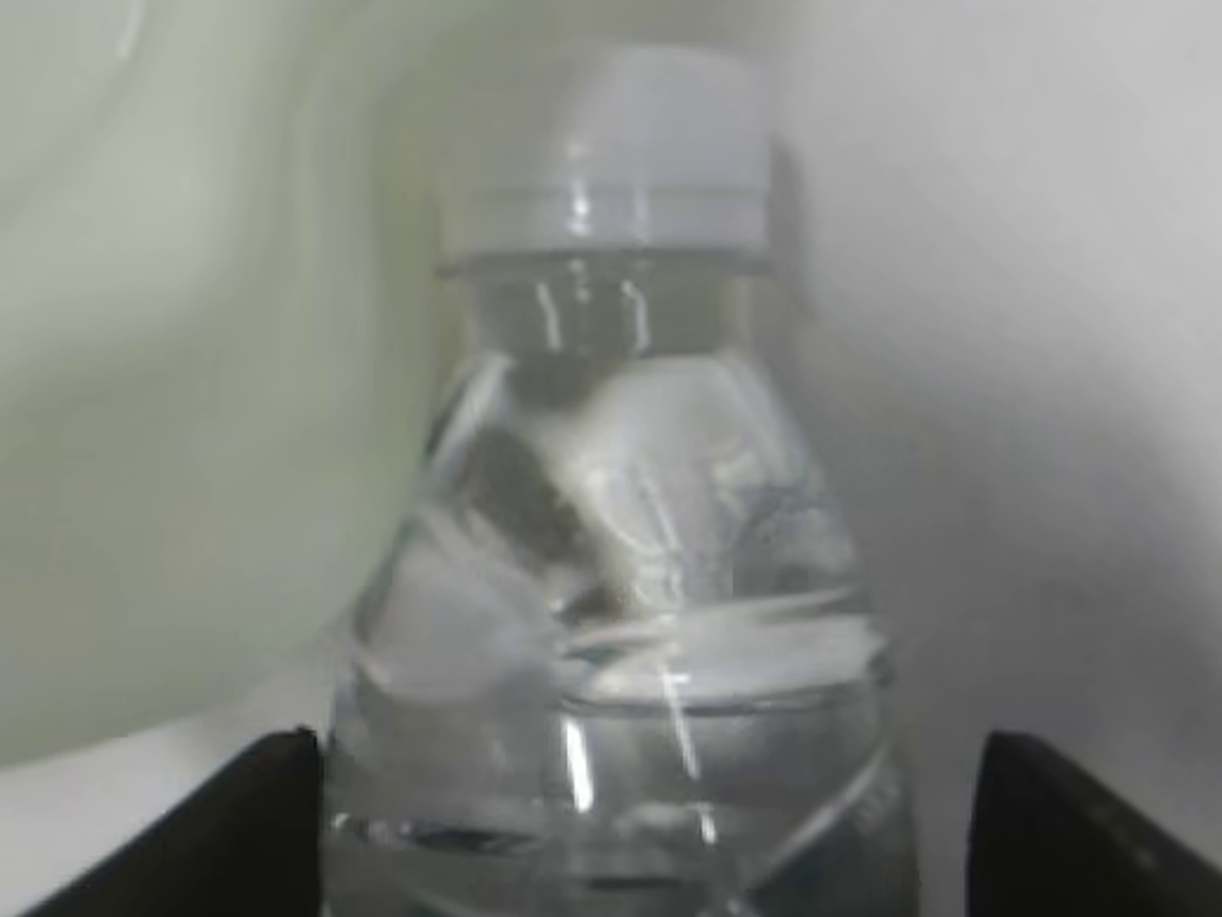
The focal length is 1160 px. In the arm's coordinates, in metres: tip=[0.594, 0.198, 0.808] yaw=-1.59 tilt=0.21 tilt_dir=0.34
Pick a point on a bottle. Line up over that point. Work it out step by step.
Bottle: pixel (615, 625)
Where the gripper would land: (646, 849)
Offset right in the picture ≈ -0.003 m
Offset up in the picture ≈ 0.028 m
Picture right, in the arm's axes = (cos(yaw), sin(yaw)) = (cos(-1.59), sin(-1.59)) = (-0.019, -1.000)
Picture up, in the arm's axes = (-sin(yaw), cos(yaw)) = (1.000, -0.019)
Move = offset right * picture right + offset up * picture up = -0.003 * (-0.019, -1.000) + 0.028 * (1.000, -0.019) = (0.028, 0.002) m
Target = tip + move = (0.594, 0.198) + (0.028, 0.002) = (0.622, 0.200) m
Distance to move = sqrt(0.028^2 + 0.002^2) = 0.028 m
Already lined up (within 0.02 m)? 0.028 >= 0.02, so no
